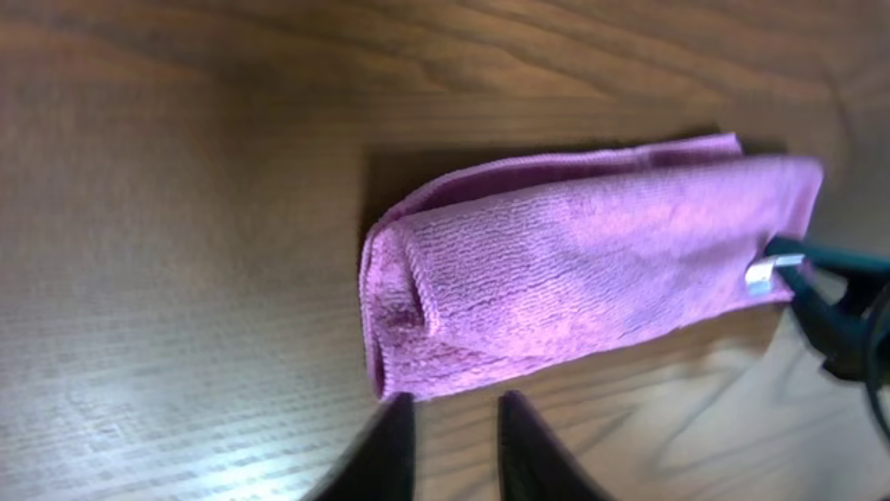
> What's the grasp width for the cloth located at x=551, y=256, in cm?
9.6 centimetres
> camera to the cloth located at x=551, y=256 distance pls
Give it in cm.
18.2 centimetres
